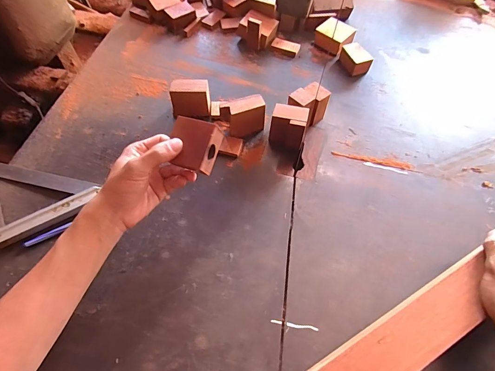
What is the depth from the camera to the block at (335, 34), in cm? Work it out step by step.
Edges: (318, 25), (351, 42)
Real size across the view ≈ 7.2 cm
Apparent size = sqrt((351 - 318)^2 + (42 - 25)^2) = 37 px
Focal length ≈ 310 px
Distance from the camera = focal length * real size / apparent size = 310 * 7.2 / 37 = 60.3 cm
